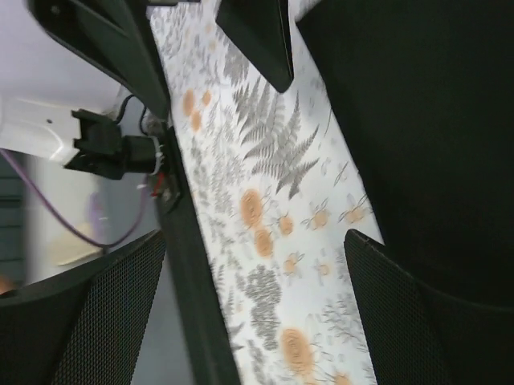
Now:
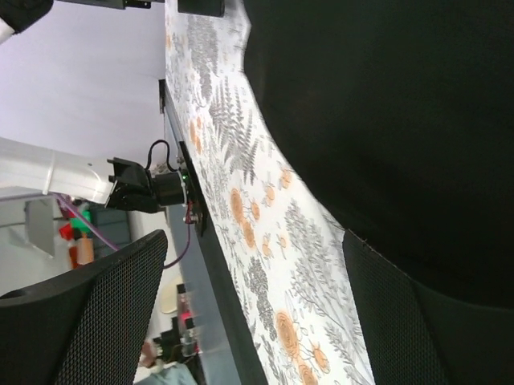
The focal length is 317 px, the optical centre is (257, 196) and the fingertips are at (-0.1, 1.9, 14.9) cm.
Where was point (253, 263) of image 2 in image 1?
[261, 271]
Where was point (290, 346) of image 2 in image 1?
[297, 363]
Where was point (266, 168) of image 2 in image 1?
[323, 192]
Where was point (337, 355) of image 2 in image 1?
out of view
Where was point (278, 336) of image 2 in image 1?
[279, 348]
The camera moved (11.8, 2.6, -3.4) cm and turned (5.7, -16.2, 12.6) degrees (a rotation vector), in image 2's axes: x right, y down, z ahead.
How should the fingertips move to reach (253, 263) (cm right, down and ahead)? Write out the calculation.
Same point in image 1: (261, 271)
Lens distortion: small
Corrected for the turn = (261, 271) rotated by (-5.7, 16.2, -12.6) degrees = (376, 297)
Disparity in x = 376 - 253 = 123 px
Pixels from centre = 376 - 257 = 119 px
Depth = (focal length * move right - pixels from centre * move ahead) / disparity = (317 * 11.8 - 119 * (-3.4)) / 123 = (3740.6 - (-404.6)) / 123 = 4145.2 / 123 = 33.7 cm
Right of the camera = (x - centre x) * depth / focal length = (253 - 257) * 33.7 / 317 = -0.4 cm
Down from the camera = (y - centre y) * depth / focal length = (263 - 196) * 33.7 / 317 = 7.1 cm
From the fingertips = (right, down, depth) - fingertips = (-0.4, 7.1, 33.7) - (-0.1, 1.9, 14.9) = (-0.3, 5.2, 18.8) cm
Would the fingertips close on that exact spot? no
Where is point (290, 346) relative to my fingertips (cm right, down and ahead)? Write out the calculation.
Same point in image 1: (297, 363)
Lens distortion: small
Corrected for the turn = (297, 363) rotated by (-5.7, 16.2, -12.6) degrees = (447, 400)
Disparity in x = 447 - 290 = 157 px
Pixels from centre = 447 - 257 = 190 px
Depth = (focal length * move right - pixels from centre * move ahead) / disparity = (317 * 11.8 - 190 * (-3.4)) / 157 = (3740.6 - (-646)) / 157 = 4386.6 / 157 = 27.9 cm
Right of the camera ≈ 2.9 cm
Down from the camera ≈ 13.5 cm
From the fingertips = (right, down, depth) - fingertips = (2.9, 13.5, 27.9) - (-0.1, 1.9, 14.9) = (3.0, 11.6, 13.0) cm
Would the fingertips close on that exact spot? no
